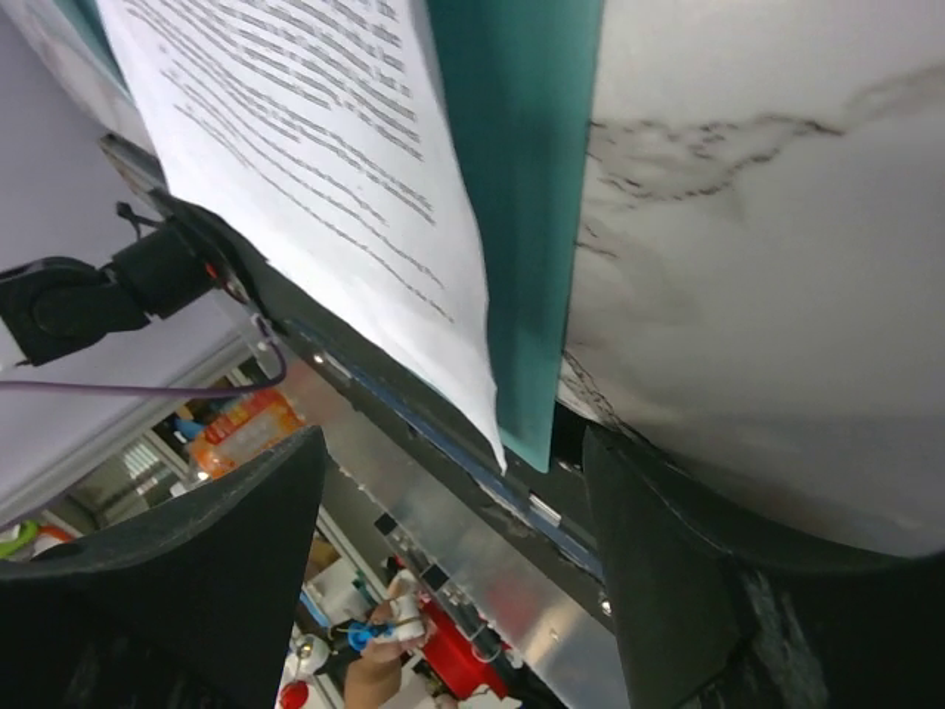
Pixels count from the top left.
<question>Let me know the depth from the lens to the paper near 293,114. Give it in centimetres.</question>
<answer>14.9 cm.</answer>
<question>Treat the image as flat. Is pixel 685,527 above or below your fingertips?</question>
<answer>Below.</answer>
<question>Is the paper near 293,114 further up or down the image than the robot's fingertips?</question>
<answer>Up.</answer>
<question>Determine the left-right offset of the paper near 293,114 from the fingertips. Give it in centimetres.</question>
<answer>Left 4.1 cm.</answer>
